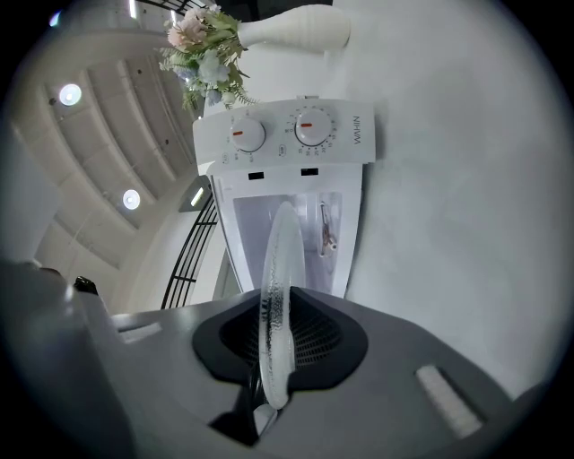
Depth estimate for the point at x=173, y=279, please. Around 2320 mm.
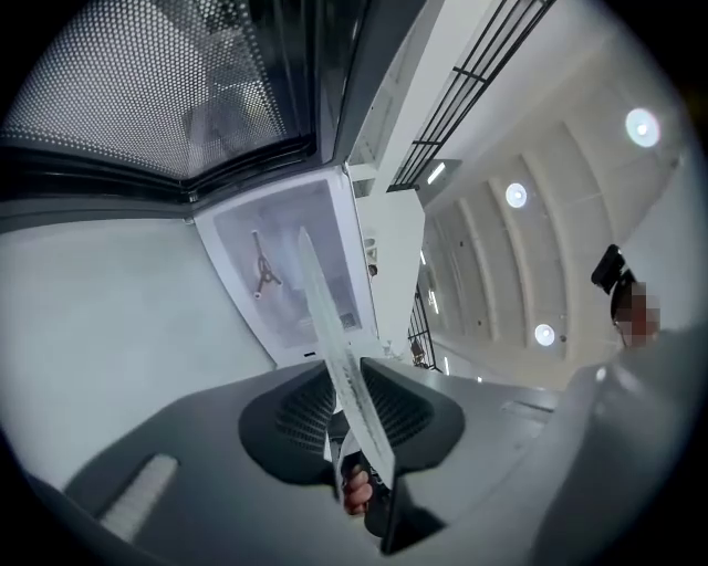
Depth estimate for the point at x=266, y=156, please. Around 138 mm.
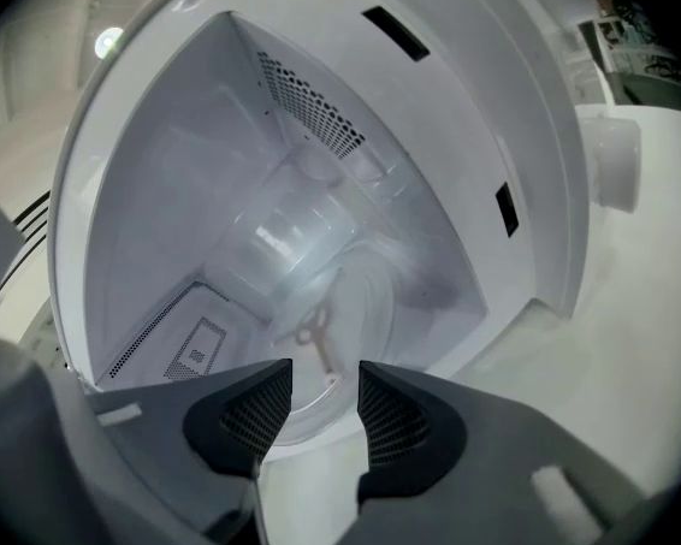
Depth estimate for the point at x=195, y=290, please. Around 281 mm.
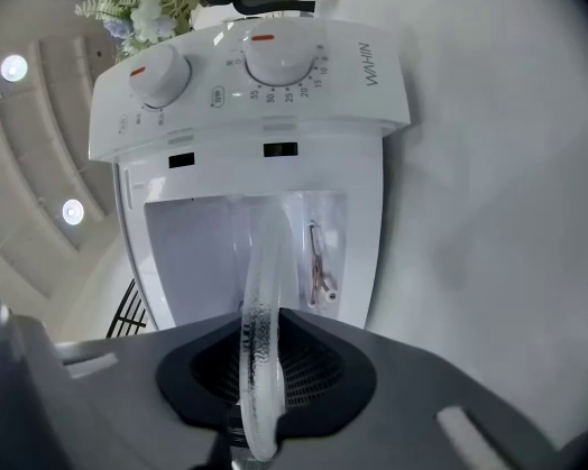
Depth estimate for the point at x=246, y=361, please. Around 82 mm.
